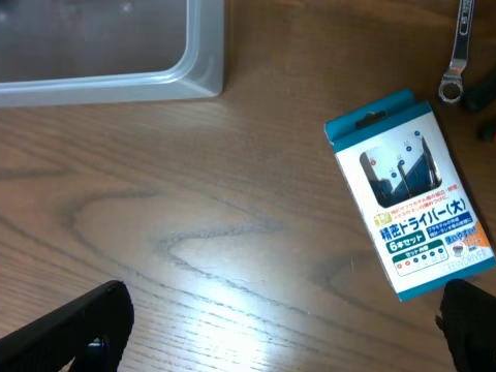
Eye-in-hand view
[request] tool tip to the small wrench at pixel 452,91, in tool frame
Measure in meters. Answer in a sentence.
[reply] Expressed in the hand's own frame, the displacement to the small wrench at pixel 452,91 is 0.133m to the right, 0.029m up and 0.196m forward.
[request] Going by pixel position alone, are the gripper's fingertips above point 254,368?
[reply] Yes.
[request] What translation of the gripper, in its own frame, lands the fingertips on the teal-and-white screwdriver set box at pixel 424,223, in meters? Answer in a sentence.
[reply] Using the gripper's own axes, the move from the fingertips to the teal-and-white screwdriver set box at pixel 424,223 is 0.105m to the right, 0.057m down and 0.140m forward.
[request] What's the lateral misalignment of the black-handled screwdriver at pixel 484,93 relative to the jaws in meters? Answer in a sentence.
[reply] Measured left/right from the fingertips, the black-handled screwdriver at pixel 484,93 sits 0.152m to the right.
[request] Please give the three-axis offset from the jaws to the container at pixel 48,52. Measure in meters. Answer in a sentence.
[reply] To land the fingertips on the container at pixel 48,52, translate the gripper 0.211m to the left, 0.056m up and 0.249m forward.
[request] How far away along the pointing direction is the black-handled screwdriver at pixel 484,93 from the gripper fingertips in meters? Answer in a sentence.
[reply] The fingertips would draw even with the black-handled screwdriver at pixel 484,93 after a forward move of 0.186m.
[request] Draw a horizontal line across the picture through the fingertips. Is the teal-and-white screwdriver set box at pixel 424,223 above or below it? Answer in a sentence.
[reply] In the picture, the teal-and-white screwdriver set box at pixel 424,223 is above the fingertips.
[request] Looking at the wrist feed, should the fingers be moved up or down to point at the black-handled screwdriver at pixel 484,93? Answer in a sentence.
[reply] In the camera picture, the jaws need to travel toward the black-handled screwdriver at pixel 484,93 by going up.
